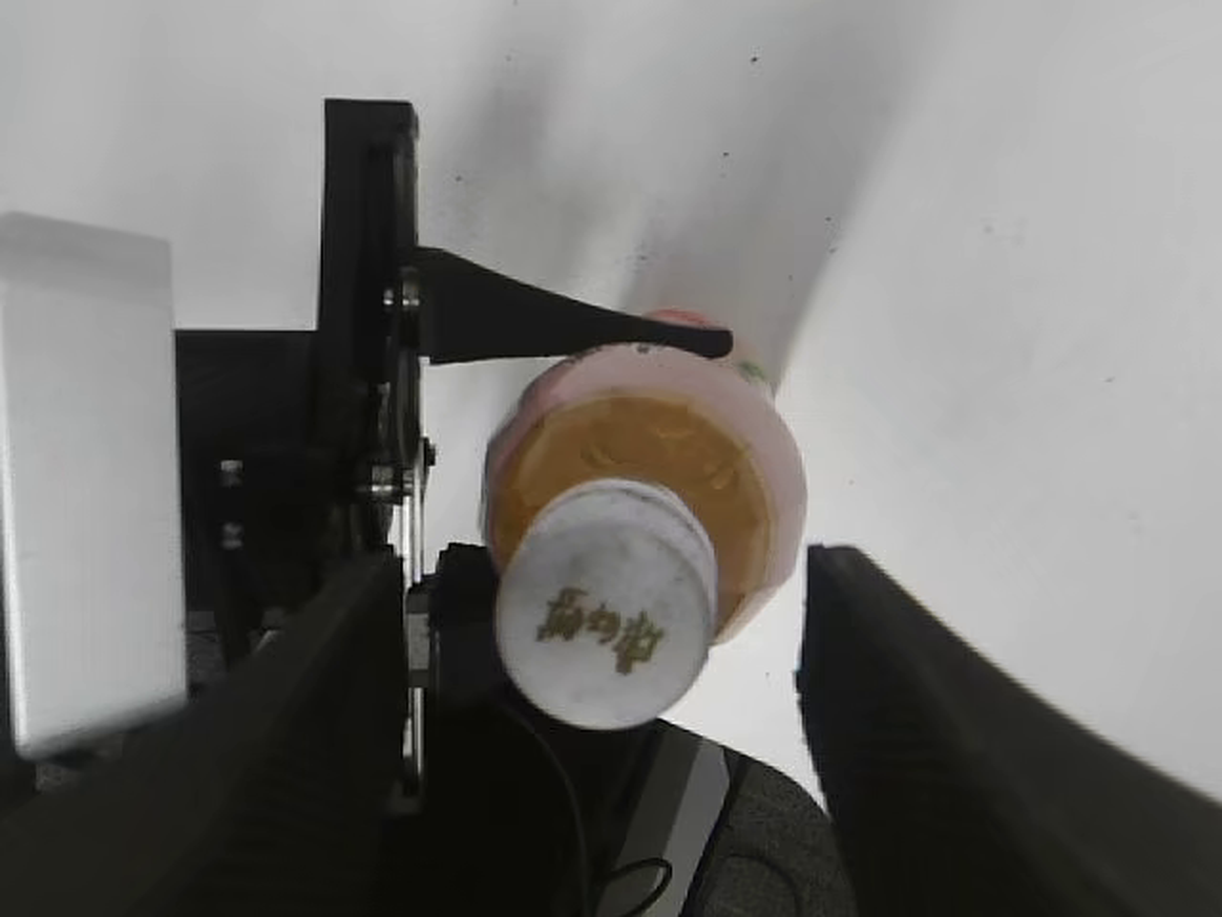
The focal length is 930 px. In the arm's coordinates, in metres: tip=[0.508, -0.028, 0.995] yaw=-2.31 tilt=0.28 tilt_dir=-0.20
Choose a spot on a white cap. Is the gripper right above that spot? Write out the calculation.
White cap: pixel (608, 583)
Spot straight below the gripper: (608, 615)
Gap right in the picture ~ 0.000 m
Gap up in the picture ~ 0.004 m
Picture right, in the arm's axes = (cos(yaw), sin(yaw)) = (cos(-2.31), sin(-2.31)) = (-0.674, -0.739)
Picture up, in the arm's axes = (-sin(yaw), cos(yaw)) = (0.739, -0.674)
Move = gap right * picture right + gap up * picture up = 0.000 * (-0.674, -0.739) + 0.004 * (0.739, -0.674) = (0.003, -0.003) m
Target = tip + move = (0.508, -0.028) + (0.003, -0.003) = (0.511, -0.031) m
Length of the move = sqrt(0.003**2 + (-0.003)**2) = 0.004 m
Lined up (within 0.02 m)? 0.004 < 0.02, so yes
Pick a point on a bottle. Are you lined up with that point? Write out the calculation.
Bottle: pixel (701, 535)
Spot straight below the gripper: (608, 615)
Gap right in the picture ~ 0.012 m
Gap up in the picture ~ 0.008 m
Picture right, in the arm's axes = (cos(yaw), sin(yaw)) = (cos(-2.31), sin(-2.31)) = (-0.674, -0.739)
Picture up, in the arm's axes = (-sin(yaw), cos(yaw)) = (0.739, -0.674)
Move = gap right * picture right + gap up * picture up = 0.012 * (-0.674, -0.739) + 0.008 * (0.739, -0.674) = (-0.002, -0.014) m
Target = tip + move = (0.508, -0.028) + (-0.002, -0.014) = (0.506, -0.042) m
Length of the move = sqrt((-0.002)**2 + (-0.014)**2) = 0.014 m
Lined up (within 0.02 m)? 0.014 < 0.02, so yes
